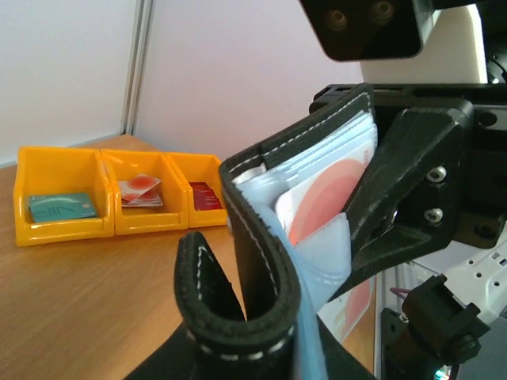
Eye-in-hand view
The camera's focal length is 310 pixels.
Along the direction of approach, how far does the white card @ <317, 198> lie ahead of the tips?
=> 0.023 m
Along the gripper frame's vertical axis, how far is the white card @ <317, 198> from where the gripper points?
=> Up: 0.023 m
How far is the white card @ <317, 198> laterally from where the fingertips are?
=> Right: 0.022 m
